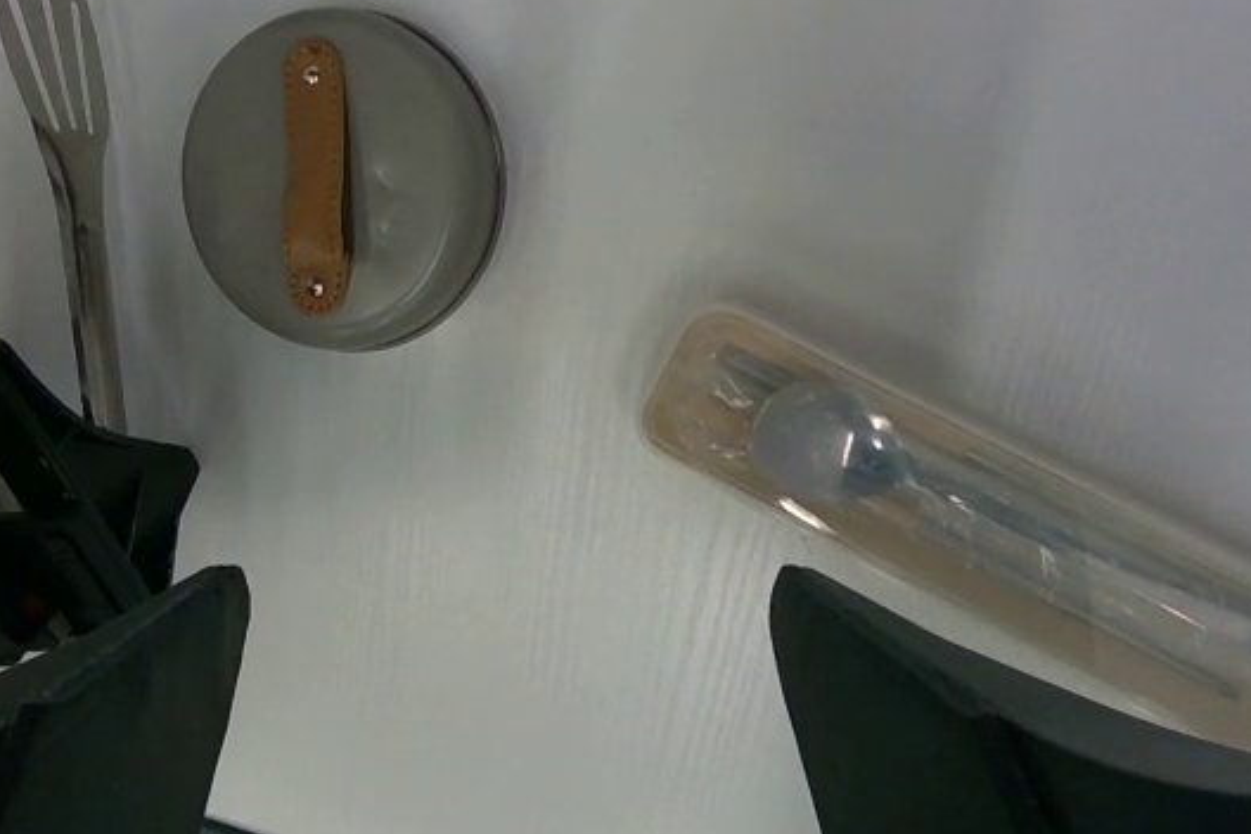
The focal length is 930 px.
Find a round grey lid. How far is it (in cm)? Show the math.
Location: (425, 157)
Edge pixels: (342, 10), (342, 349)
Apparent span = 349 - 10 = 339 px
Actual span ≈ 10.4 cm
Distance from the camera = focal length * actual span / apparent span = 930 * 10.4 / 339 = 28.5 cm
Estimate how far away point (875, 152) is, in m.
0.268
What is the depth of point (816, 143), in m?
0.272
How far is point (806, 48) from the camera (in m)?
0.267
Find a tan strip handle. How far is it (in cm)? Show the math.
Location: (313, 247)
Edge pixels: (310, 41), (317, 313)
Apparent span = sqrt((317 - 310)^2 + (313 - 41)^2) = 272 px
Actual span ≈ 8.2 cm
Distance from the camera = focal length * actual span / apparent span = 930 * 8.2 / 272 = 28.0 cm
